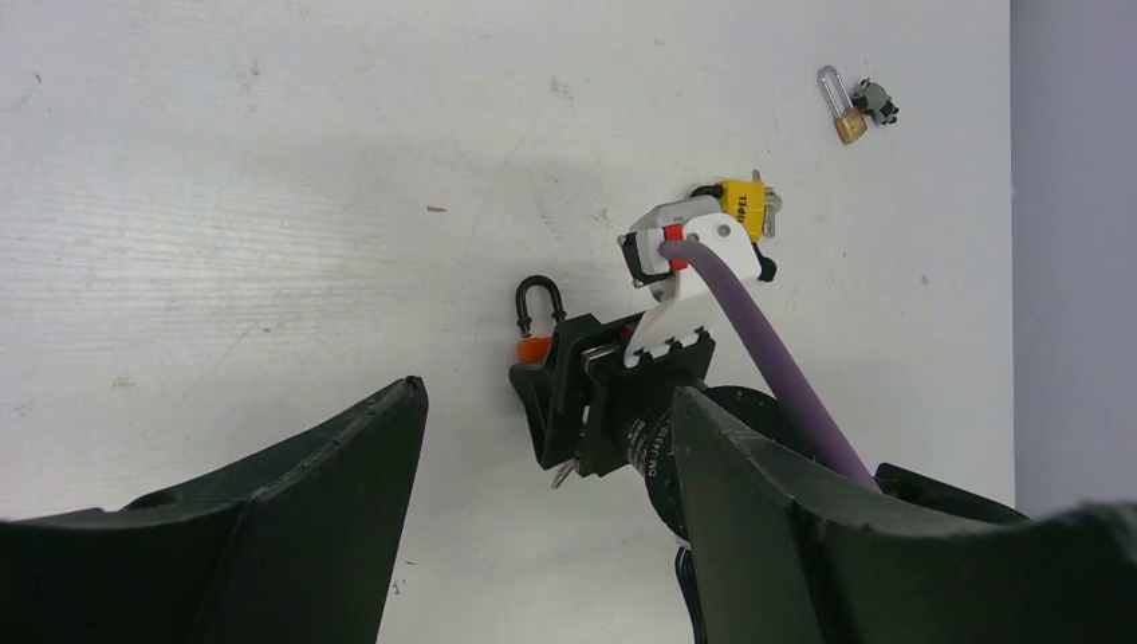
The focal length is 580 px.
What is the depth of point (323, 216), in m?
0.341
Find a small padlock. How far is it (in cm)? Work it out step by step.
Pixel: (850, 124)
Edge pixels: (822, 68), (857, 138)
Size in pixels = √((857 − 822)² + (138 − 68)²) = 78 px
Actual size ≈ 7.4 cm
Distance = focal length × actual size ÷ size in pixels = 580 × 7.4 ÷ 78 = 55.0 cm
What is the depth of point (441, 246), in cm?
37.4
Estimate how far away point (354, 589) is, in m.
0.105
